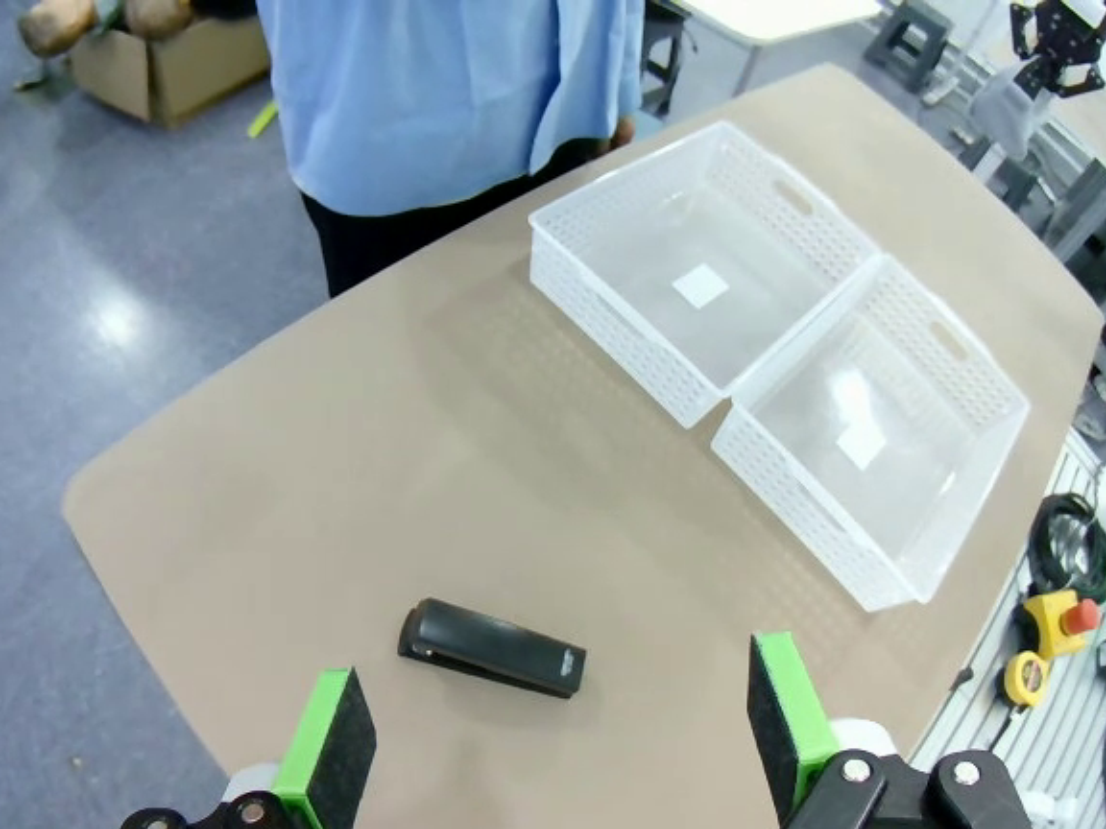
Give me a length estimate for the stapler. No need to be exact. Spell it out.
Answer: Twelve centimetres.
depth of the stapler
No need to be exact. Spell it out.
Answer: Forty-one centimetres.
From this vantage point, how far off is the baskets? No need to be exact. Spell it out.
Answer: Fifty-four centimetres.
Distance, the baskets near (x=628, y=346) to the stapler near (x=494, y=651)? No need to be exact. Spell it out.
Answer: Twenty-seven centimetres.
